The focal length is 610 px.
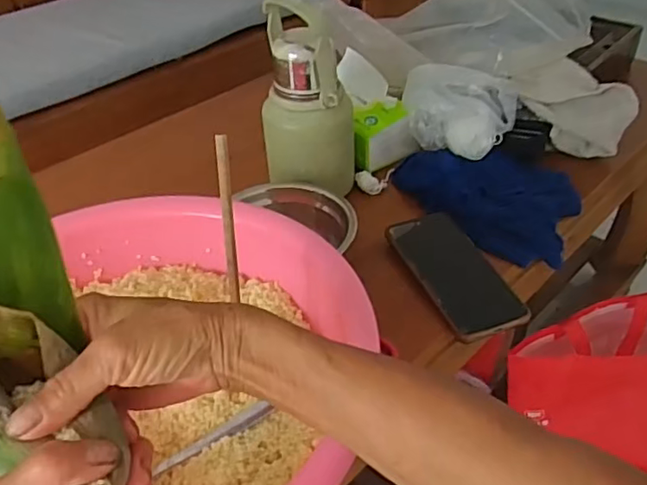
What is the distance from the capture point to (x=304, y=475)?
344 mm

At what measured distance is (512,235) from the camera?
0.65m

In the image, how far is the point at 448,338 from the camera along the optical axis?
56.1 centimetres

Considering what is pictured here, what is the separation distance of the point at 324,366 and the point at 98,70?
0.99m

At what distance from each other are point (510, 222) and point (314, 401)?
0.43 meters

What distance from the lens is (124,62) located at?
1.16 metres

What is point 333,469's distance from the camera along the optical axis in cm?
34.6

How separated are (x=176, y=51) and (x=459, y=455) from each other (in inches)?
46.04

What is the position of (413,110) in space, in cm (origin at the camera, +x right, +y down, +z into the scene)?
(11.2, -16.4, 75.2)

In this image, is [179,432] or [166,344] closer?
[166,344]

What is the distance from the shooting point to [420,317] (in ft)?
1.92

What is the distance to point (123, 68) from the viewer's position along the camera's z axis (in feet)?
3.80

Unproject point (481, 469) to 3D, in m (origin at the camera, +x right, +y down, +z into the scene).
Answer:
(0.068, 0.097, 0.258)

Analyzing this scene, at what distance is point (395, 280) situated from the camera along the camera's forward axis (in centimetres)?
62.1

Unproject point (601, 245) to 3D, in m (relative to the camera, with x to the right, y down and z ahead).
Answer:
(0.545, 0.006, 1.173)

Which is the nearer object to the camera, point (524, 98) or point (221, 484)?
point (221, 484)

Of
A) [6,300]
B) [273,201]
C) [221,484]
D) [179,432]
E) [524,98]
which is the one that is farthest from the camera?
[524,98]

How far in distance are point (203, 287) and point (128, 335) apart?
253mm

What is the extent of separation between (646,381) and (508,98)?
39.9 centimetres

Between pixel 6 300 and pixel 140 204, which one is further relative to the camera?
pixel 140 204

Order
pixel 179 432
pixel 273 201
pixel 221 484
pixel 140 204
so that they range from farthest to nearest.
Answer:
pixel 273 201 → pixel 140 204 → pixel 179 432 → pixel 221 484

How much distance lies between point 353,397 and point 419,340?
0.29 meters

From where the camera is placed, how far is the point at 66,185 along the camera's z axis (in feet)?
2.68
